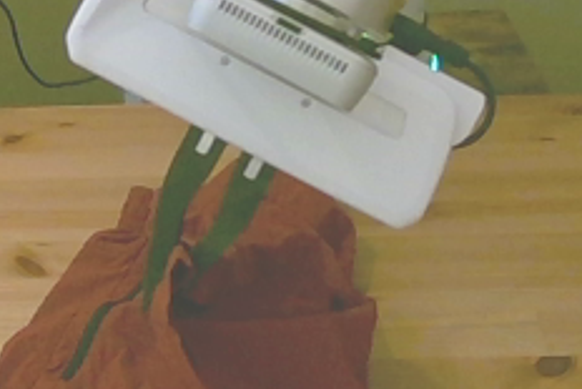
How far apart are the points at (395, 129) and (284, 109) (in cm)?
5.6
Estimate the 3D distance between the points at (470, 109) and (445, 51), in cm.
3.2
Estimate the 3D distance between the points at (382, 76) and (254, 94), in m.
0.06
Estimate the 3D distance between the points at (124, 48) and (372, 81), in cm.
12.5
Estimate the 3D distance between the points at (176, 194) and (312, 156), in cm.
7.3
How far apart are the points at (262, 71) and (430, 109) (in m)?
0.09
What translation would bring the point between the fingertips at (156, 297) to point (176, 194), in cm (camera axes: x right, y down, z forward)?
1.2, -5.5, -1.7
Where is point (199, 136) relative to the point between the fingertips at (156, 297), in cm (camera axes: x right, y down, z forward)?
2.3, -8.5, -2.1
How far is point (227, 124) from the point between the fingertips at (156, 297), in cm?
10.2
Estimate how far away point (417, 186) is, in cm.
48.9
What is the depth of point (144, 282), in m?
0.51
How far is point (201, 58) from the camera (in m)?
0.49
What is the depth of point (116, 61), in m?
0.49
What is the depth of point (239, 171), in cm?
50.2
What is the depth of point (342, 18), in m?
0.47
